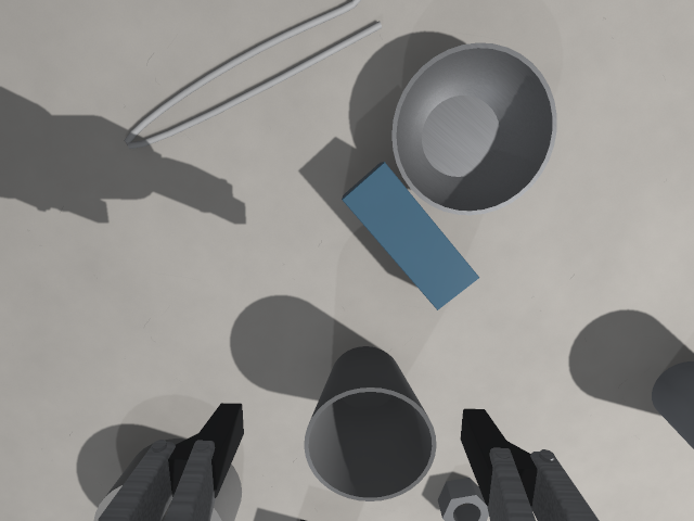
What distance is the cup at (369,430) from the camera at?
About 320 millimeters.
Am I right that the nut at (460,495) is closer to the camera than the block at (409,236), or not? Write 1 for yes and 0 for no.
0
How far back from the lens is the bowl at (474,128)?
About 286 millimeters.
Estimate how far from the lens pixel (45,39) is.
About 280 millimeters.
Quick one: depth of pixel (532,415)?
About 346 millimeters.
At what distance from the camera does pixel (612,340) appear?
About 328 millimeters.
how far away is pixel (587,233) from the camera in this shot
About 308 millimeters.
